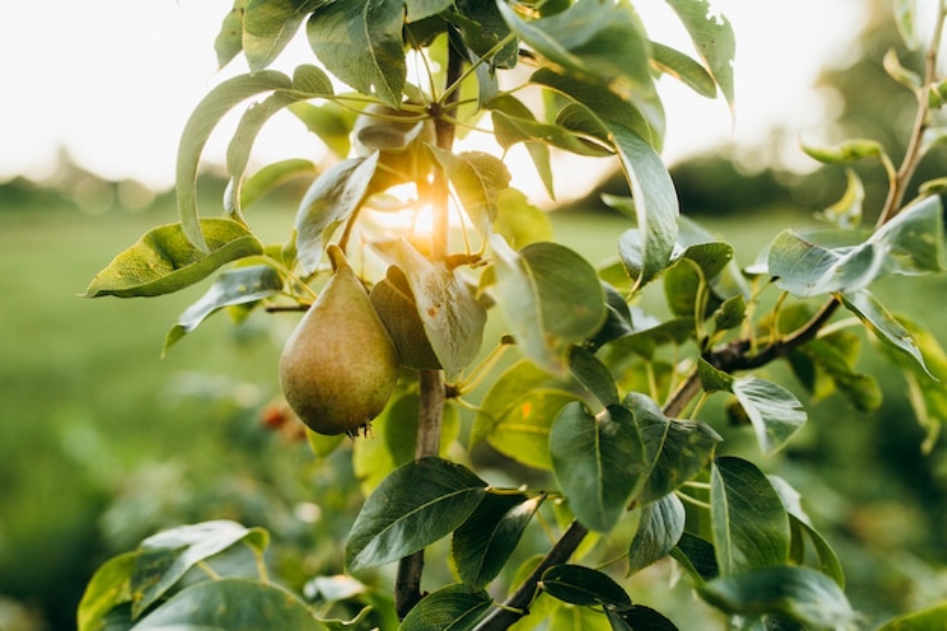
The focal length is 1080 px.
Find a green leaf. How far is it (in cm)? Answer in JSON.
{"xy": [203, 133], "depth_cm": 48.0}
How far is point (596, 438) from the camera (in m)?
0.446
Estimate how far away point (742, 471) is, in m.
0.468
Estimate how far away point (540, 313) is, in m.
0.390
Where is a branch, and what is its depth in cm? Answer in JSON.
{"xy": [427, 380], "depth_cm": 53.0}
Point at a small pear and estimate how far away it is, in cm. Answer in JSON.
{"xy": [339, 357], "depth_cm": 46.6}
